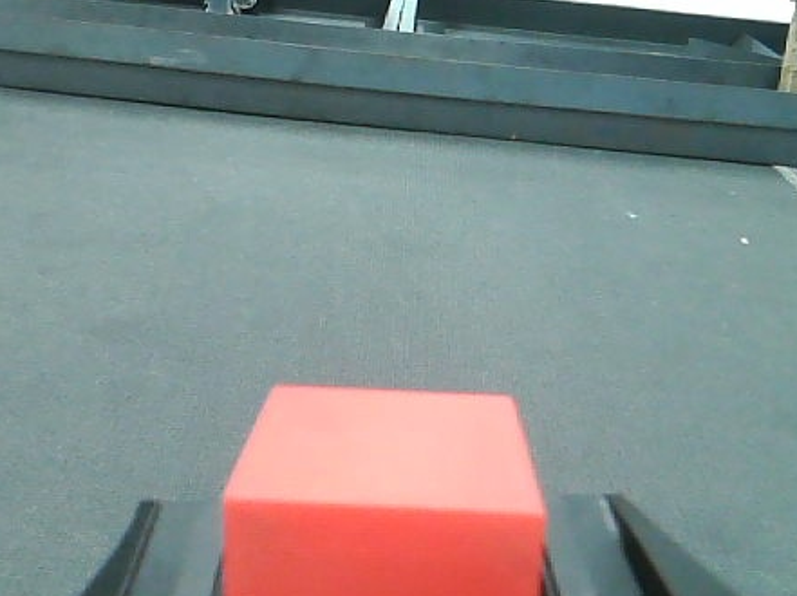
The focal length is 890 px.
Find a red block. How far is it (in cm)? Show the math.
Pixel: (384, 535)
Endpoints: (223, 570), (542, 587)
Span in pixels = √((542 − 223)² + (587 − 570)²) = 319 px
Real span ≈ 3.3 cm
Depth = focal length × real span / span in pixels = 890 × 3.3 / 319 = 9.2 cm
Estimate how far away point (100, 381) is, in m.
0.508
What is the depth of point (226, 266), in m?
0.643
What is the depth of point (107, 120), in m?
0.891
